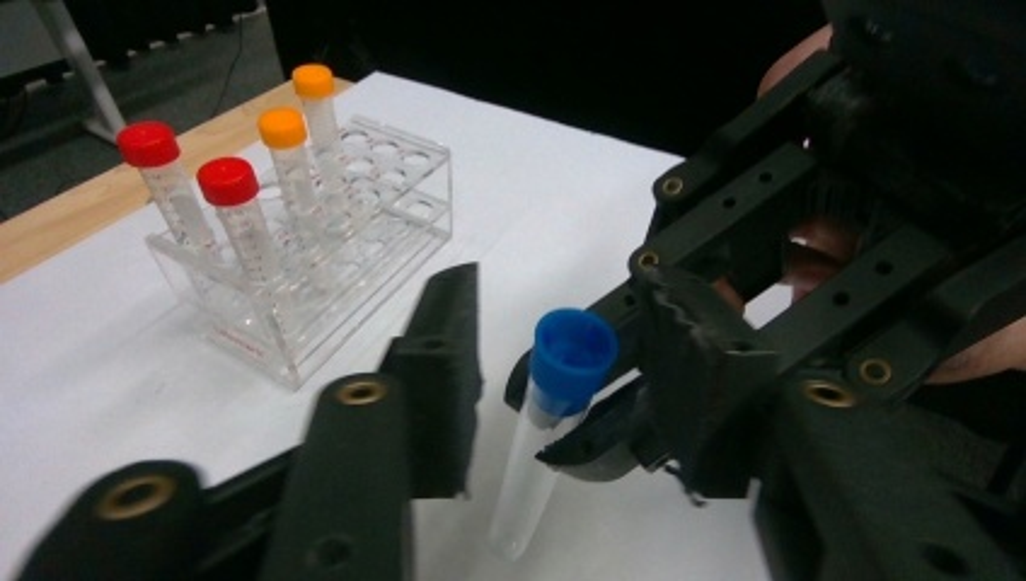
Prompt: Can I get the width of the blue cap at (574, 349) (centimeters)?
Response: 1.5 cm

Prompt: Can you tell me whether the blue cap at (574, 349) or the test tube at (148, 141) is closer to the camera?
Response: the blue cap

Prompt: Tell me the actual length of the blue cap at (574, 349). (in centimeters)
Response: 2.2 cm

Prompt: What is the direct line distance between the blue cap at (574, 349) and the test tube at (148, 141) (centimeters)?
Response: 21.2 cm

